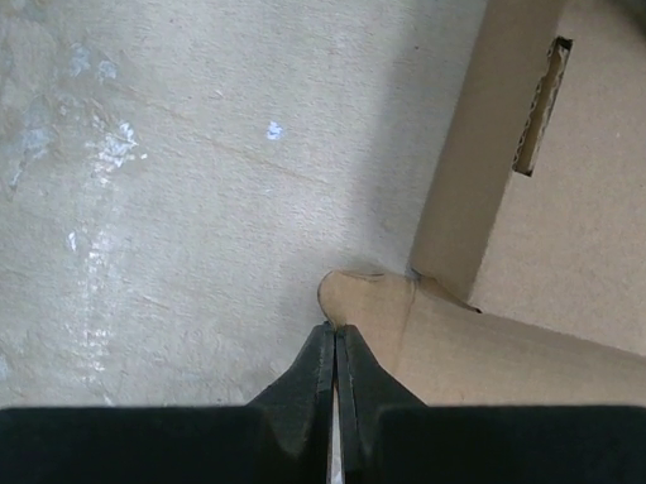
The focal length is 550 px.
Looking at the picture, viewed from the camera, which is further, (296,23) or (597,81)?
(296,23)

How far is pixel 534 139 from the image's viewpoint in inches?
4.48

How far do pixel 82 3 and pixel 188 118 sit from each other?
0.043 meters

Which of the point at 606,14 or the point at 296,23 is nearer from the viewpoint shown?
the point at 606,14

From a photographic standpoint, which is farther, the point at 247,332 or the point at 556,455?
the point at 247,332

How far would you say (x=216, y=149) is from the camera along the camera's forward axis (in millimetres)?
161

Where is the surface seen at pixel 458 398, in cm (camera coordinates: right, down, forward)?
(4.3, 4.9, 17.3)

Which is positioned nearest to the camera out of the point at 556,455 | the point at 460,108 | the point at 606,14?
the point at 556,455

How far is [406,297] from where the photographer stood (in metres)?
0.167

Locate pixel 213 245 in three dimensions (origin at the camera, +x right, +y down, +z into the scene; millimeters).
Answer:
(-33, 1, 164)

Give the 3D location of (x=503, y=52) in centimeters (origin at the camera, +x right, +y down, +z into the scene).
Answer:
(4.6, -4.9, 13.7)

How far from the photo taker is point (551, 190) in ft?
0.376

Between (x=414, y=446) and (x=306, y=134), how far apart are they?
136 millimetres

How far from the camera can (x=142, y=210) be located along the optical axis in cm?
16.2

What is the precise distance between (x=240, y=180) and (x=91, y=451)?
0.133 meters

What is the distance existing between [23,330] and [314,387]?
10.9cm

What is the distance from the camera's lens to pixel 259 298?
0.167m

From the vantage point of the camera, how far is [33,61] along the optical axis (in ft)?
0.510

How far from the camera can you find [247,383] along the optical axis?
0.559 feet

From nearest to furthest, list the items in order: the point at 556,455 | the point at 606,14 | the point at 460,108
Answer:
the point at 556,455
the point at 606,14
the point at 460,108

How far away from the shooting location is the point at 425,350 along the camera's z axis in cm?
17.0

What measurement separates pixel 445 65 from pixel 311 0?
0.144ft

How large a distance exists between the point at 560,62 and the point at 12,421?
115 mm
